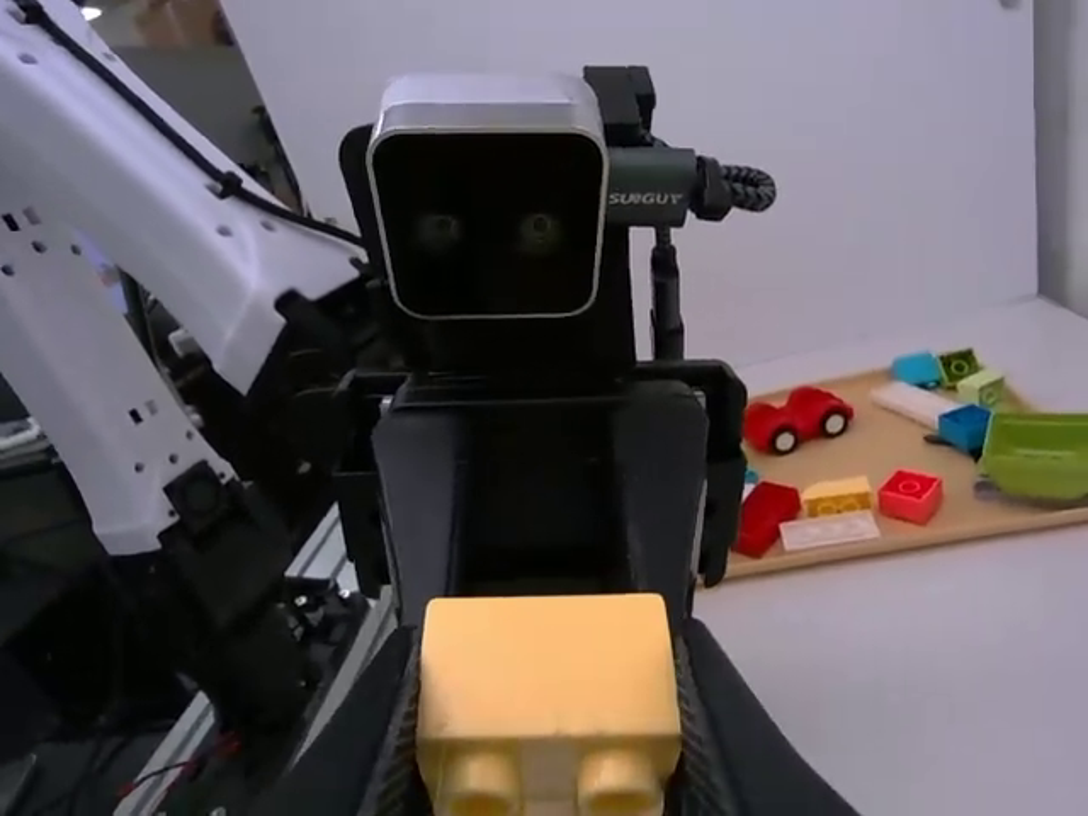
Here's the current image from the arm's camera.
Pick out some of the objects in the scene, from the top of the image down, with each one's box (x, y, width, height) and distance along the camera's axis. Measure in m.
1. green toy block: [938, 348, 43, 40], 0.612 m
2. blue toy block: [891, 352, 51, 37], 0.627 m
3. green toy block: [955, 369, 50, 41], 0.555 m
4. wooden tray: [728, 371, 360, 209], 0.577 m
5. white toy block: [870, 382, 90, 48], 0.583 m
6. red toy car: [743, 386, 110, 70], 0.607 m
7. blue toy block: [937, 405, 54, 51], 0.518 m
8. red toy block: [877, 469, 67, 56], 0.472 m
9. white toy block: [780, 510, 101, 41], 0.484 m

